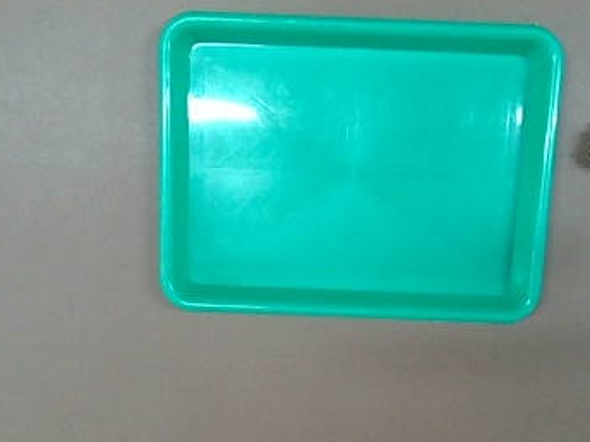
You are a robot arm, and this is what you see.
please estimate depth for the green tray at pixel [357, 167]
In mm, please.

It's roughly 592 millimeters from the lens.

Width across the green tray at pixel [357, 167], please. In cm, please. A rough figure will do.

It's about 33 centimeters across.

